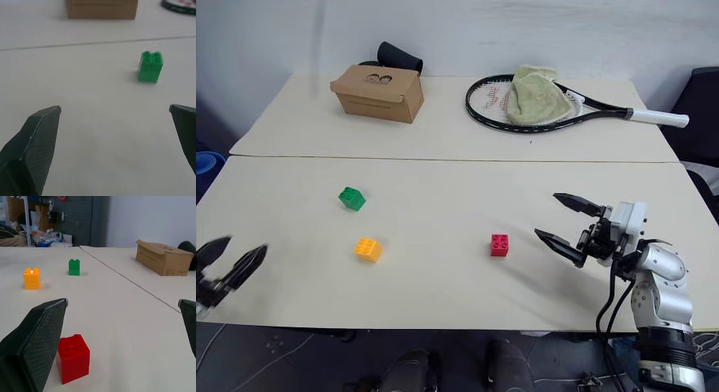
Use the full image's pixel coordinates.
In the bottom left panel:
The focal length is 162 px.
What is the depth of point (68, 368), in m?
0.161
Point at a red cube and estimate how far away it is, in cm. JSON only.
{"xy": [73, 358], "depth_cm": 15.8}
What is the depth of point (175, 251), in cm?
56.1
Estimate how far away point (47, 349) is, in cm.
7.0
